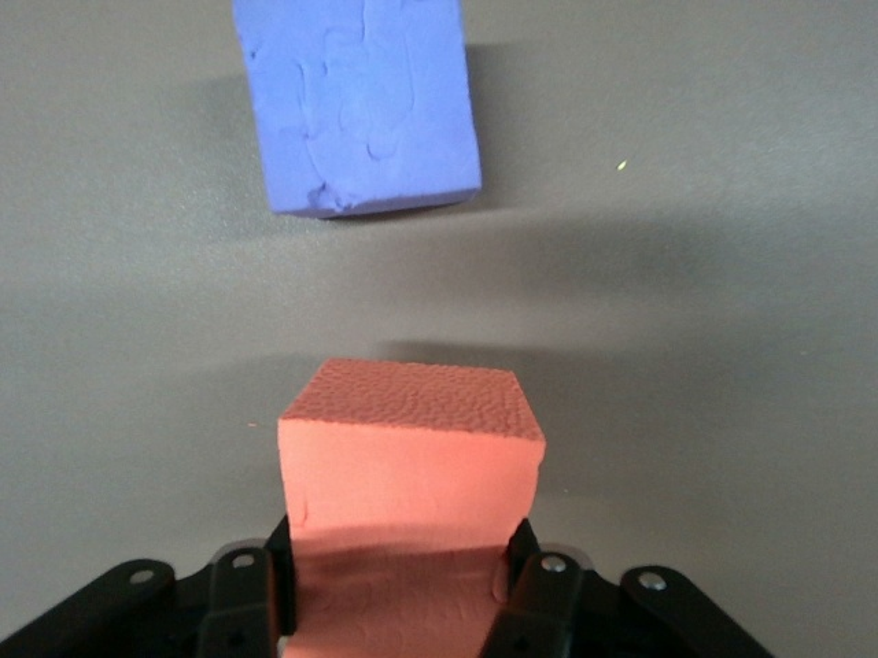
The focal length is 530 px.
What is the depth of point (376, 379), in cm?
15.8
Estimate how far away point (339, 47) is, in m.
0.142
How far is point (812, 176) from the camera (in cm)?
20.6
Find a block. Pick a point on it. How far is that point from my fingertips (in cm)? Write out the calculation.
Where the fingertips would meet: pixel (409, 535), depth ≈ 16.4 cm
Block: pixel (361, 88), depth ≈ 14.4 cm
Forward = object depth − fingertip depth = 14.4 − 16.4 = -2.0 cm
Right of the fingertips ≈ -1.2 cm
Down from the fingertips ≈ -12.9 cm
Distance = √(forward² + right² + down²) = √((-2.0)² + (-1.2)² + (-12.9)²) = 13.1 cm
